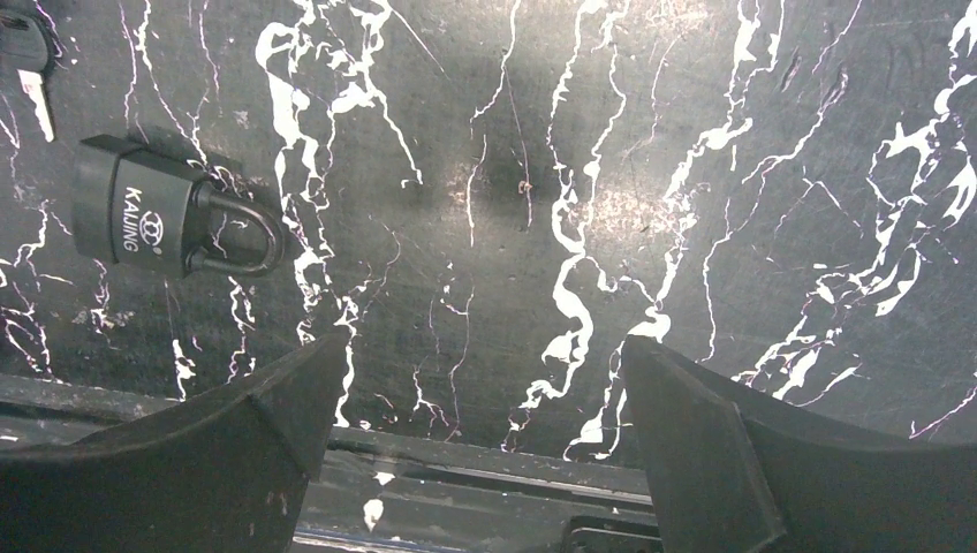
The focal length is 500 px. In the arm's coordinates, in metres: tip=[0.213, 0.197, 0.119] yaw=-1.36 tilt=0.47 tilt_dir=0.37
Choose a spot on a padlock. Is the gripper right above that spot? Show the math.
Padlock: pixel (136, 217)
Where the gripper would land: (487, 232)
Offset right in the picture ≈ -0.155 m
Offset up in the picture ≈ 0.014 m
Picture right, in the arm's axes = (cos(yaw), sin(yaw)) = (cos(-1.36), sin(-1.36)) = (0.209, -0.978)
Picture up, in the arm's axes = (-sin(yaw), cos(yaw)) = (0.978, 0.209)
Move = offset right × picture right + offset up × picture up = -0.155 × (0.209, -0.978) + 0.014 × (0.978, 0.209) = (-0.019, 0.155) m
Target = tip + move = (0.213, 0.197) + (-0.019, 0.155) = (0.194, 0.352) m
Distance to move = √((-0.019)² + 0.155²) = 0.156 m
Lined up (within 0.02 m)? 0.156 ≥ 0.02, so no
